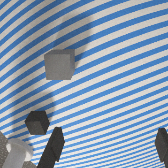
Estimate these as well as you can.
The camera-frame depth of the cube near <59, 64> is 215 millimetres.
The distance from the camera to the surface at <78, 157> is 370 millimetres.
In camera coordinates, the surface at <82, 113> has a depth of 301 millimetres.
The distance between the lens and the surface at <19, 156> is 335 millimetres.
